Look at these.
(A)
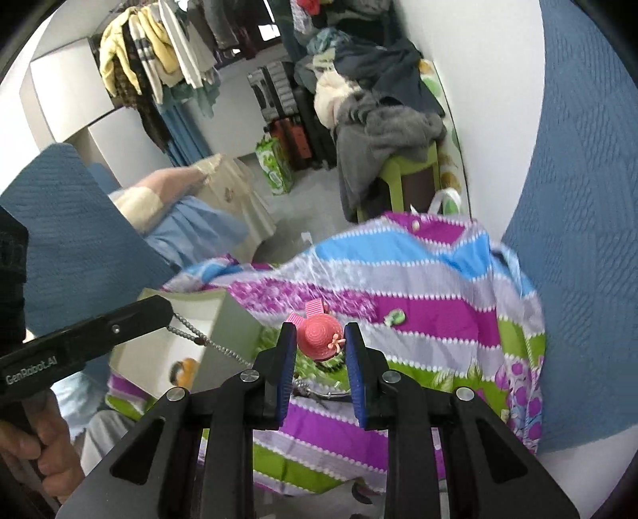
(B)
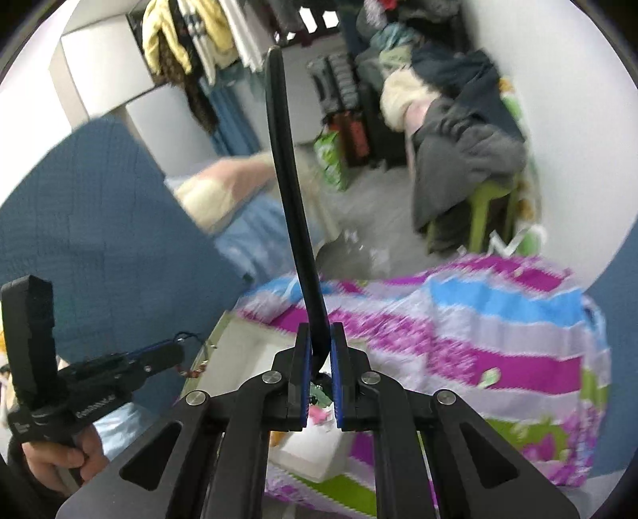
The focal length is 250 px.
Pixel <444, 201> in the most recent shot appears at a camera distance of 641 mm.
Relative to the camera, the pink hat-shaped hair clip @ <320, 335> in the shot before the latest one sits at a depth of 117 mm.
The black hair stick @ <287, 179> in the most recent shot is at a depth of 87 mm.
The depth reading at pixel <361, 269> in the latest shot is 1057 mm.
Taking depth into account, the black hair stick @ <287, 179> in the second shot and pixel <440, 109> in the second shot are 796 mm apart.
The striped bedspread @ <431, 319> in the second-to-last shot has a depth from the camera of 323 mm.
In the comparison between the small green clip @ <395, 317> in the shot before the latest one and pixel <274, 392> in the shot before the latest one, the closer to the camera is pixel <274, 392> in the shot before the latest one.
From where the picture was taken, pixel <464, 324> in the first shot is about 293 mm away.
